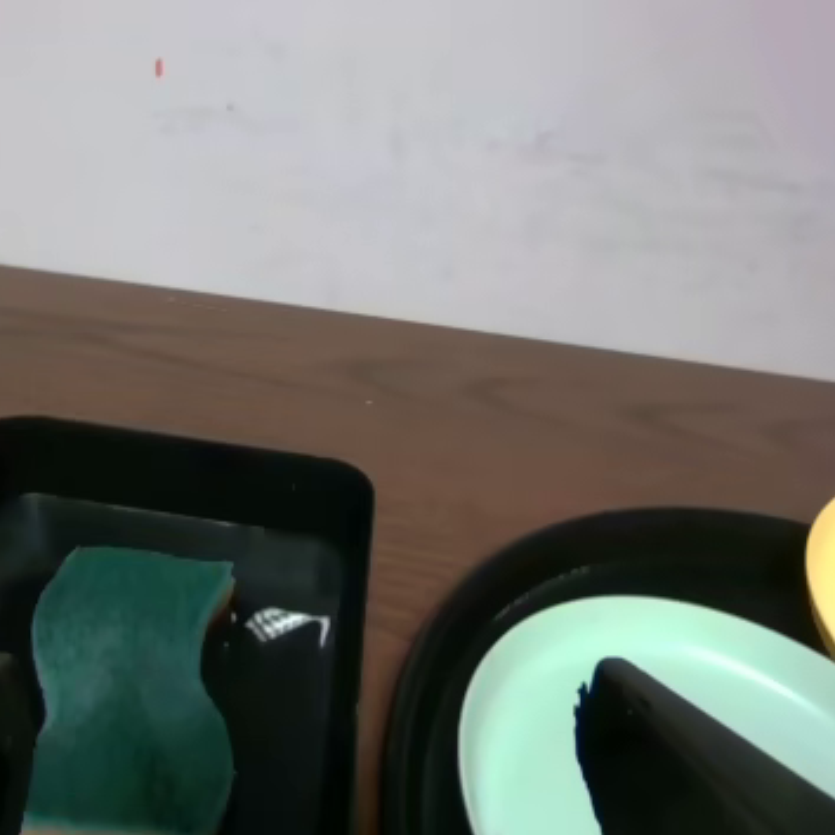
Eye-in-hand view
| pre-approach TCP alignment for the sponge at pixel x=130, y=777 | left by 5.2 centimeters / down by 12.2 centimeters |
| tool tip to the tray at pixel x=48, y=487 along axis | 25.8 centimeters |
| TCP to the sponge at pixel x=130, y=777 along tool axis | 8.7 centimeters |
